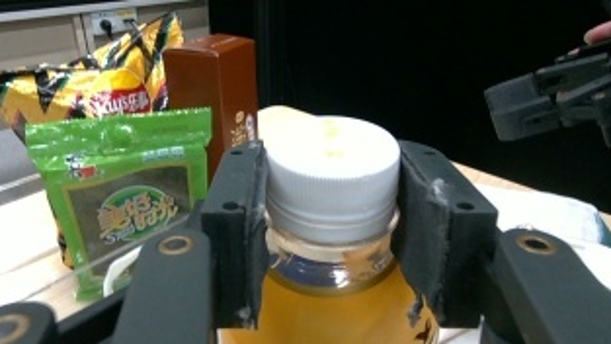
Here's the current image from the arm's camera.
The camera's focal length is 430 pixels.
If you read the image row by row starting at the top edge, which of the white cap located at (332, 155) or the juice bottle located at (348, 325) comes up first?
the white cap

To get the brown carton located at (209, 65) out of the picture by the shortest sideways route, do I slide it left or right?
left

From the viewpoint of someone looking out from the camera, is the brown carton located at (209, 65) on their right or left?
left

